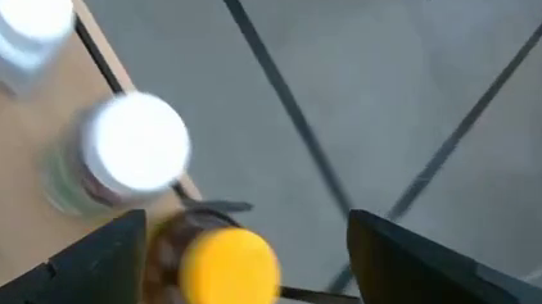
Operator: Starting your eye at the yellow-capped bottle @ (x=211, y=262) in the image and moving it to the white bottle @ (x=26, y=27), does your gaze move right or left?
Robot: left
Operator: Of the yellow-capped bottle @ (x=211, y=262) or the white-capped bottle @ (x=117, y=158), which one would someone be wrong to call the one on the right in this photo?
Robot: the white-capped bottle
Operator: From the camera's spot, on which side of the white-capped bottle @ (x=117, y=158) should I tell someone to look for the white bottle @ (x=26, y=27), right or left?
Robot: left
